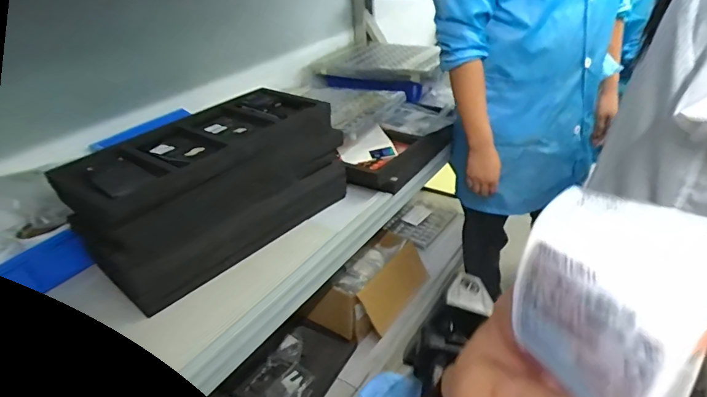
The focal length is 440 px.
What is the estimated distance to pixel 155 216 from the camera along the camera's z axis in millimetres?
667

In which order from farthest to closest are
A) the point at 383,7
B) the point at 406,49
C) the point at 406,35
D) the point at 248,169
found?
the point at 406,35 → the point at 383,7 → the point at 406,49 → the point at 248,169

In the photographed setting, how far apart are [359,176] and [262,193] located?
30.0 cm

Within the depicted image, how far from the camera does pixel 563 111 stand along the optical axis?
103.3 cm

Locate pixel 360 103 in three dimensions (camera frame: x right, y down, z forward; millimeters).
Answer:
(19, -259, 1204)

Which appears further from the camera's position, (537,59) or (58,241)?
(537,59)

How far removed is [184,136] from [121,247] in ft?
0.780

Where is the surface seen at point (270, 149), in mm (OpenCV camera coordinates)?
(-154, -91, 814)

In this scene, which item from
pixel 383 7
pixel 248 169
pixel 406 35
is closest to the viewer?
pixel 248 169

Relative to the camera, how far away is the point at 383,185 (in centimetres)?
97.5

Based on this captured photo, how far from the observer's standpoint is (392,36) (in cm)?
189.5

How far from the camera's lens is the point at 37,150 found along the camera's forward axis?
2.896 ft

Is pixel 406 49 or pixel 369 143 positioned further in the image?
pixel 406 49

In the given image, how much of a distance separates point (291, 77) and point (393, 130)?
0.490 metres

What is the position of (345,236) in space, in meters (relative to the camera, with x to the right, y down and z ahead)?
(-0.016, 0.078, 0.906)

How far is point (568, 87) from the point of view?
1.002 meters

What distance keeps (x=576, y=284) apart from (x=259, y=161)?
710mm

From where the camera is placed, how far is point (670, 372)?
0.342 feet

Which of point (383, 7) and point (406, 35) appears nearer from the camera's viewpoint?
point (383, 7)

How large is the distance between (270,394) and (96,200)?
749mm

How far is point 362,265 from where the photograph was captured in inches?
53.65

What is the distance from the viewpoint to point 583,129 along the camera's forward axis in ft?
3.503

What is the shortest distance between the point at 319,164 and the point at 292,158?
81 millimetres
